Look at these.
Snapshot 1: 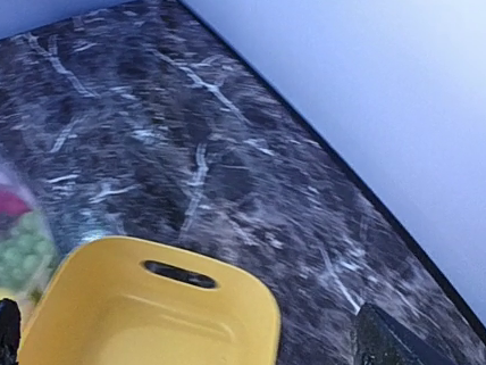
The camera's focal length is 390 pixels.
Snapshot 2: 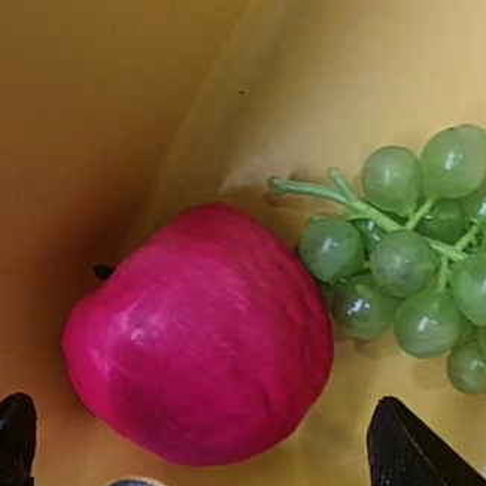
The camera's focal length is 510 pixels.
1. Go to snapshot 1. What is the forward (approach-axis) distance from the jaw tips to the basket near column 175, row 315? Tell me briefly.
Approx. 224 millimetres.
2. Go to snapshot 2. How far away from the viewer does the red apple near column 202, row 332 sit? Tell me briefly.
Roughly 112 millimetres.
